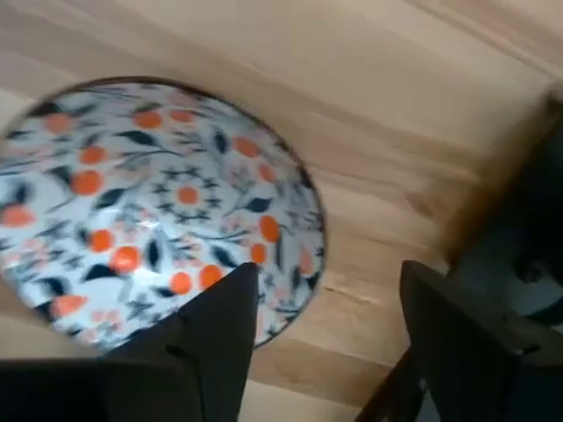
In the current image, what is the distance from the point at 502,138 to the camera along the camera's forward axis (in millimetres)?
178

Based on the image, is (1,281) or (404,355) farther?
(404,355)

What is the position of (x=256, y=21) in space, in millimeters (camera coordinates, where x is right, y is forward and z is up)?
(-10, 156, 77)

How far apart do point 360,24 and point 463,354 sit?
136 millimetres

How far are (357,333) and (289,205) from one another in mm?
96

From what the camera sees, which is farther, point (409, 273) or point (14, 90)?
point (14, 90)

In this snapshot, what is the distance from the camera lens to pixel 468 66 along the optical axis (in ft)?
0.538

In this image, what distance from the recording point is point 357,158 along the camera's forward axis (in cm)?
18.2

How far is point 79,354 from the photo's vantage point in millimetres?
231

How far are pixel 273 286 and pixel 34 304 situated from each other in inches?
5.22

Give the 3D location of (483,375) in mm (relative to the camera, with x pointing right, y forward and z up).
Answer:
(36, 65, -29)

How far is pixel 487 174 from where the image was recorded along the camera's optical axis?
7.33 inches

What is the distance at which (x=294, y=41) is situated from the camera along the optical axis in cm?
15.9

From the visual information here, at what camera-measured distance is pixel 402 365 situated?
0.239 m

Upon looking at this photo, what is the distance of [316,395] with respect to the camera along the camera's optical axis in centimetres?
25.3

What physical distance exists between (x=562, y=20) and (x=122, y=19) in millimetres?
184

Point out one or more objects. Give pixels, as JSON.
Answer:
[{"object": "floral bowl", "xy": [151, 211]}]

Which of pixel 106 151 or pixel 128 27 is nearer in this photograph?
pixel 128 27
